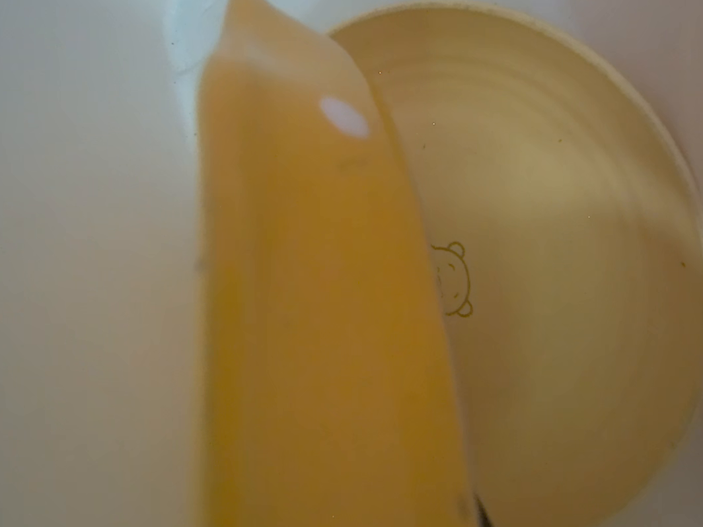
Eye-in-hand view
Next: point (114, 181) or point (597, 463), which is closer to the camera? Reply in plain English. -> Point (597, 463) is the nearer one.
Between the pale yellow plate seen at (574, 275) and point (114, 181), what's the distance in centimeters? Reply in plain English. -> About 18.3 cm apart.
camera to the pale yellow plate seen at (574, 275) distance pls
(in centimeters) Reply in plain English. -> 14.8 cm, roughly.
checking depth order, point (607, 234) or point (504, 464) nearer the camera? Reply in plain English. -> Point (607, 234) is nearer the lens.
Under 10 cm from the camera, point (21, 481)? (yes/no) -> no
